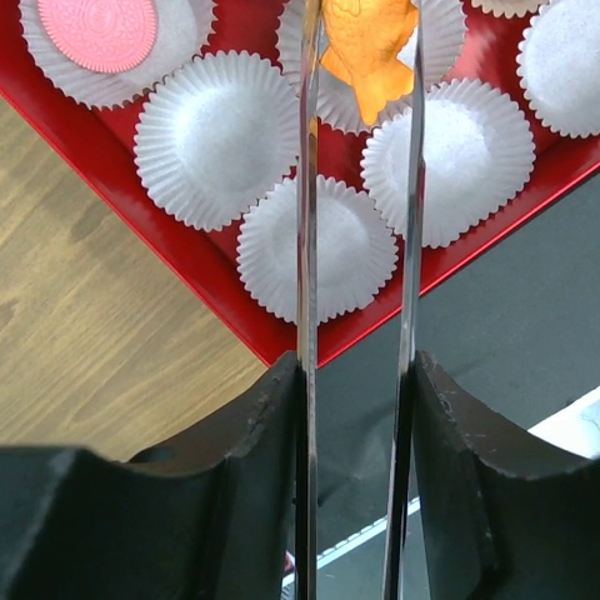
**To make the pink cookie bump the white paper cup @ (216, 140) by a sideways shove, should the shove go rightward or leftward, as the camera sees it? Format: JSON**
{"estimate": "rightward"}

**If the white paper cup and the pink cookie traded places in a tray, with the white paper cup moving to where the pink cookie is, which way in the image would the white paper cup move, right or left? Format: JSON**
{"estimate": "left"}

